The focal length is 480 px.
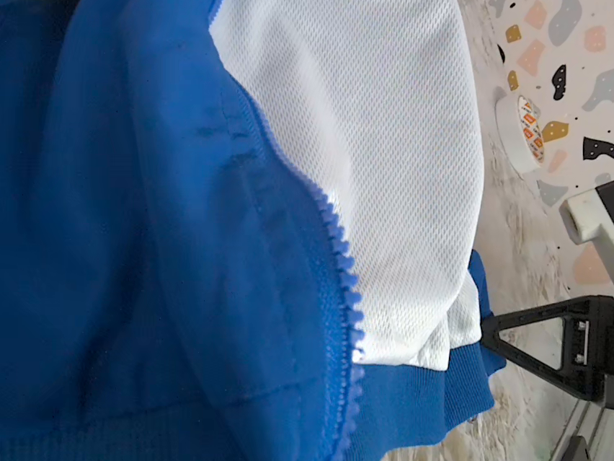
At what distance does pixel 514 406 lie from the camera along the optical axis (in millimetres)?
428

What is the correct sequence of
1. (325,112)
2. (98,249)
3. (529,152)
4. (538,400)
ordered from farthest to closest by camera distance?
(529,152)
(538,400)
(325,112)
(98,249)

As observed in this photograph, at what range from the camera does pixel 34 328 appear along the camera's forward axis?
110mm

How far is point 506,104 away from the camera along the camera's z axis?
0.593 m

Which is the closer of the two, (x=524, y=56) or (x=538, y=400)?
(x=538, y=400)

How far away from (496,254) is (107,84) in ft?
1.426

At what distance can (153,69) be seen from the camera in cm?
11.8

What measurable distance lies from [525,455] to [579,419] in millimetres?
183

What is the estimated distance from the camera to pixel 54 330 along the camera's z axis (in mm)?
110

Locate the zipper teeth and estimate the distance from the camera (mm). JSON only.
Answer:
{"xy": [343, 309], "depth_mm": 107}

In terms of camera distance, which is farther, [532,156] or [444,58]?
[532,156]

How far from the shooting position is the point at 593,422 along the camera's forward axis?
58.7 cm

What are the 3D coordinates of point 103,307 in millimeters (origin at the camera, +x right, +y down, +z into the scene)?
(-49, 17, 113)

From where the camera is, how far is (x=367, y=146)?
247mm

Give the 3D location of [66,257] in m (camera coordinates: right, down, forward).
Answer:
(-0.059, 0.006, 0.115)

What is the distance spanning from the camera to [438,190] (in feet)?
0.802

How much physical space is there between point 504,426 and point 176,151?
387 millimetres

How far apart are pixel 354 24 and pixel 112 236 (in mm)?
185
